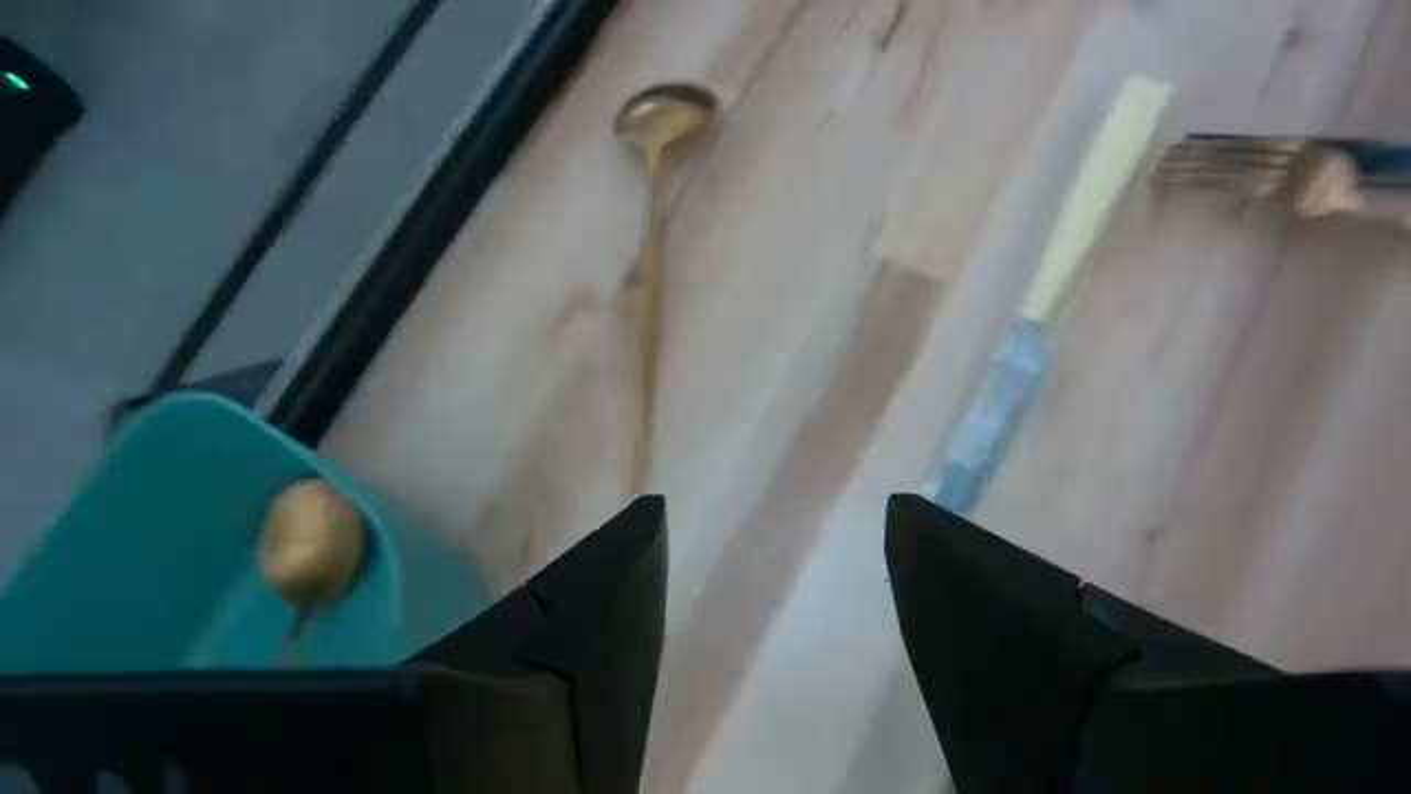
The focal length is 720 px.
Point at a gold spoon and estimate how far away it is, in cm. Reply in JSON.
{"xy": [311, 532], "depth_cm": 28.8}
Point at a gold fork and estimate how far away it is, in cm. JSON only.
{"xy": [1295, 173], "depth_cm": 24.6}
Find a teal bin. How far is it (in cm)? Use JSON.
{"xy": [135, 596], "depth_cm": 28.1}
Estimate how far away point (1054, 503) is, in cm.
24.7
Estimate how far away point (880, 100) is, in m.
0.318
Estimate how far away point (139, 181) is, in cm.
180.4
